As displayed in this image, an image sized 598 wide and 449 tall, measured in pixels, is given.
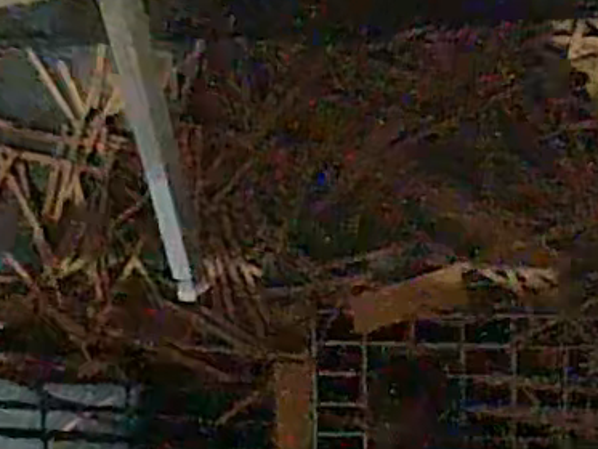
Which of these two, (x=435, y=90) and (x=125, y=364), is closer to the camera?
(x=435, y=90)

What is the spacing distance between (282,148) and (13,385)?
50.5cm

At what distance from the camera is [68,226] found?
3.638 ft

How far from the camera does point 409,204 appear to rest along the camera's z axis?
1.01m

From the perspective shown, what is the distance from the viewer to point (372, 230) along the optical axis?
40.05 inches

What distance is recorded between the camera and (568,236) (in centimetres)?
95.8

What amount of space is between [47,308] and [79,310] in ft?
0.20

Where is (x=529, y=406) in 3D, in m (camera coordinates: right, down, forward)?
(0.257, 0.202, 0.974)

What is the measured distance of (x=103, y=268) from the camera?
112.3cm

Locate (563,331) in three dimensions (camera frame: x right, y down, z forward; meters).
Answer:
(0.291, 0.117, 0.964)

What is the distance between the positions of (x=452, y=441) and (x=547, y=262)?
0.754ft

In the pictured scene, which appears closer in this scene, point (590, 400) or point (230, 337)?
point (590, 400)

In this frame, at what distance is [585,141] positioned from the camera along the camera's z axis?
0.94m

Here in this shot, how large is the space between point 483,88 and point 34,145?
525mm

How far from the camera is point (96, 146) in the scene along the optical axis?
3.569 ft

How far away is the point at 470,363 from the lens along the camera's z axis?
1.00 m

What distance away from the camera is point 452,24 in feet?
3.16

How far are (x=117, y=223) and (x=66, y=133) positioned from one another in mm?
117

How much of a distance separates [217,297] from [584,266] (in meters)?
0.41

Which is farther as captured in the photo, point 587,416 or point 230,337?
point 230,337

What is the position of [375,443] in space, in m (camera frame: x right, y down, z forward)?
(0.088, 0.251, 1.021)
